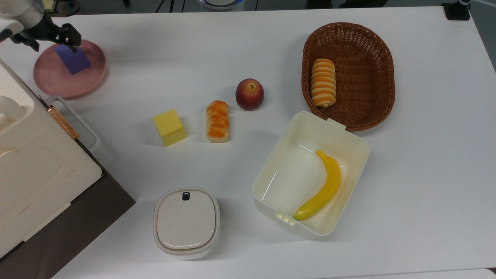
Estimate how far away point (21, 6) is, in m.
0.65
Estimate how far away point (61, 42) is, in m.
0.81
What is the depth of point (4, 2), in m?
0.62
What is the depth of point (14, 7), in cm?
64.2
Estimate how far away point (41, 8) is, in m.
0.70
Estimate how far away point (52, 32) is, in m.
0.78
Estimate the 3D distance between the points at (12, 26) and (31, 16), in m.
0.04
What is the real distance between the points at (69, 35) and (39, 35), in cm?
6.2
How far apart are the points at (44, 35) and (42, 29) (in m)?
0.02
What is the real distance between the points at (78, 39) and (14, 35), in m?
0.13
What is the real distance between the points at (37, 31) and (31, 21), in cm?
4.7
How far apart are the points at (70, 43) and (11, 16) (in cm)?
17.4
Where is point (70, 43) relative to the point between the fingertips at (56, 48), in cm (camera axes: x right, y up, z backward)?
5.8, -0.1, 4.6
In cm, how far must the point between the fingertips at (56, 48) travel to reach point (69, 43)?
7.4
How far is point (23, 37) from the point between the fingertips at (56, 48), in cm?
7.4
